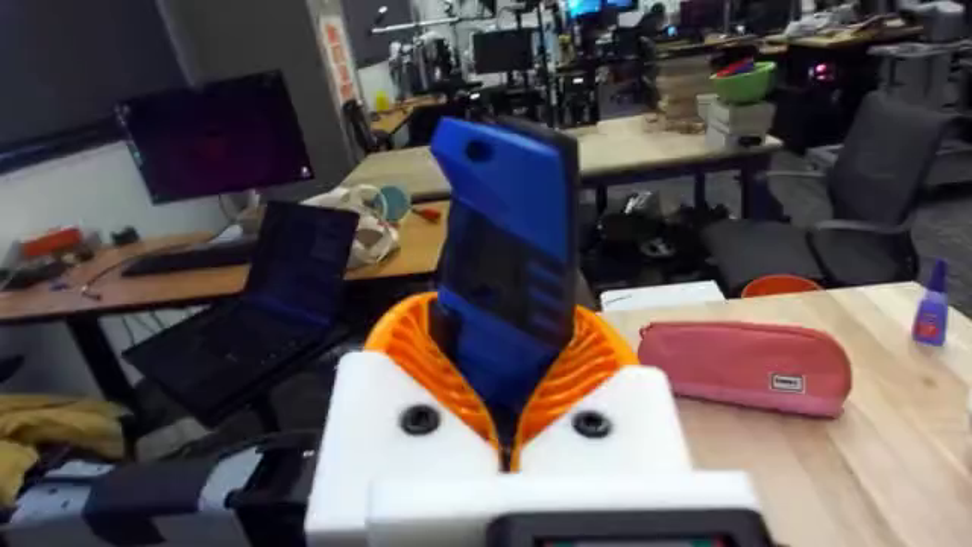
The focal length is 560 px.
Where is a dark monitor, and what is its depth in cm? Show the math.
Position in the image: (213, 137)
Edges: (203, 85), (224, 194)
Apparent span = √((224 − 203)² + (194 − 85)²) = 111 px
Real span ≈ 32.4 cm
Depth = focal length × real span ÷ apparent span = 560 × 32.4 ÷ 111 = 163.5 cm
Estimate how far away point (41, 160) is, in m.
1.724
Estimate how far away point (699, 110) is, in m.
2.408
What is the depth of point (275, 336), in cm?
91.0
